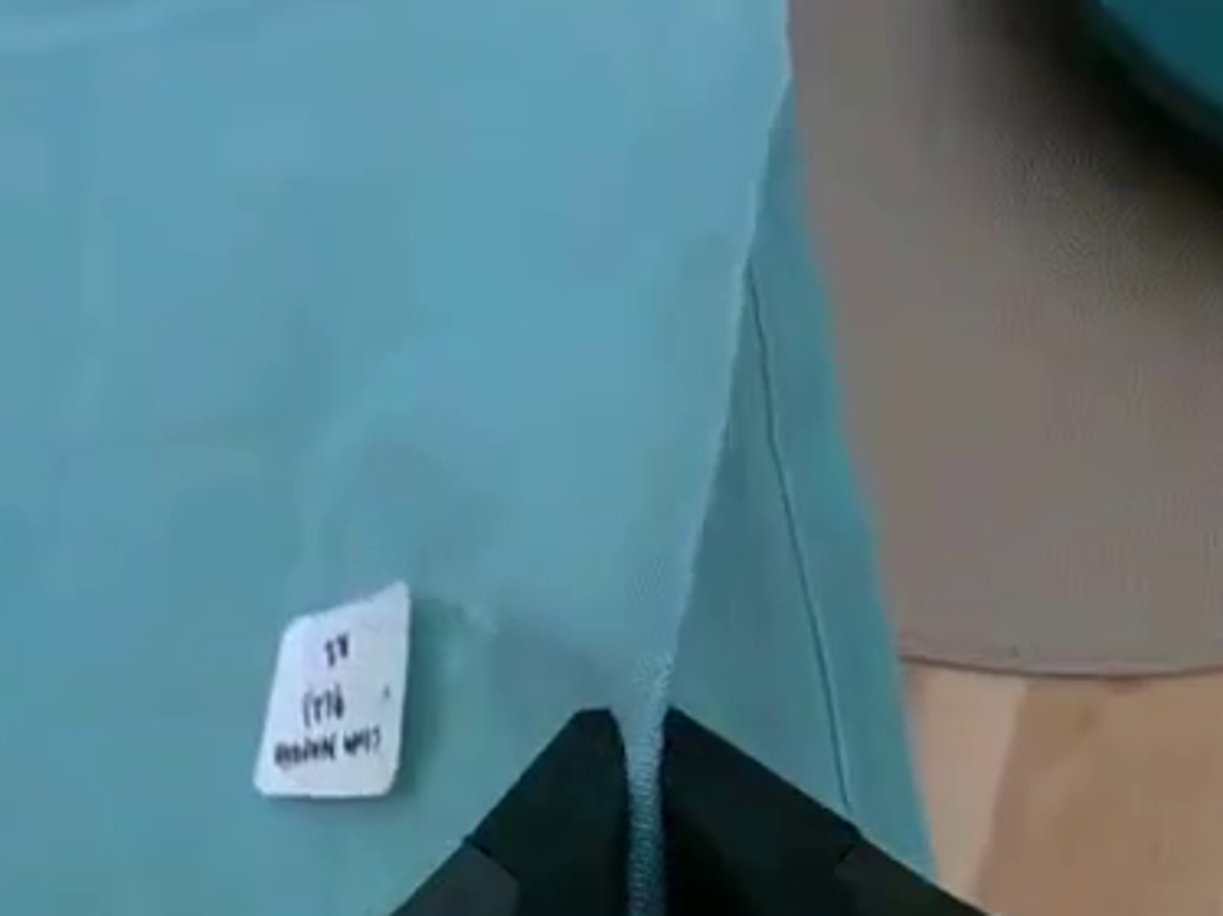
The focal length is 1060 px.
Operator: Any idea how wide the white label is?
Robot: 27 mm
